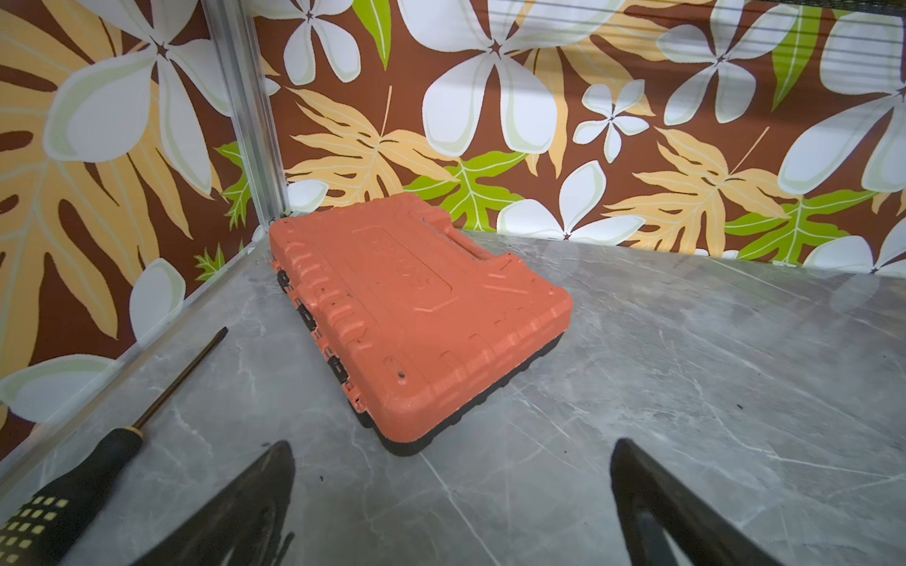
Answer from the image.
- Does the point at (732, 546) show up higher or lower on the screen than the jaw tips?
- The point at (732, 546) is lower in the picture.
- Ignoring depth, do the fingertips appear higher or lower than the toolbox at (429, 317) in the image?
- The fingertips are lower in the image.
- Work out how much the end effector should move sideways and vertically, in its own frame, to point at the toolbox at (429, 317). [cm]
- The alignment correction needed for the toolbox at (429, 317) in the end effector's frame is 1.6 centimetres to the left and 4.4 centimetres down.
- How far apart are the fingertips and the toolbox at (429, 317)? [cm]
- From the fingertips, the distance to the toolbox comes to 14.8 centimetres.
